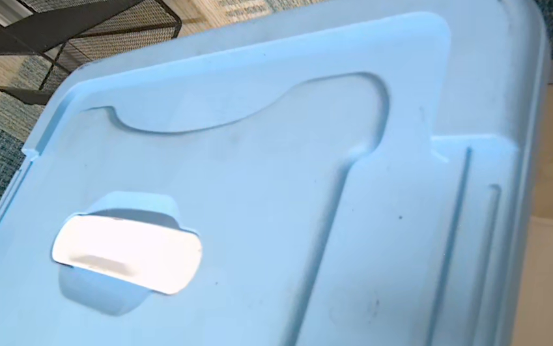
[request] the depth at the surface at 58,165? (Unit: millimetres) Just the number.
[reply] 299
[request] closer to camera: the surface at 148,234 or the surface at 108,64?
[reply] surface at 148,234
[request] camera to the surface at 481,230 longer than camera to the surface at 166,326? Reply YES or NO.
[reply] NO
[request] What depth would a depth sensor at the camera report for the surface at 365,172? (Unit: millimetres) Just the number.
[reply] 144
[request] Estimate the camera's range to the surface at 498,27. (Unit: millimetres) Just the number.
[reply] 131
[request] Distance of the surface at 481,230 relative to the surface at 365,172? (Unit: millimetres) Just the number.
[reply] 44
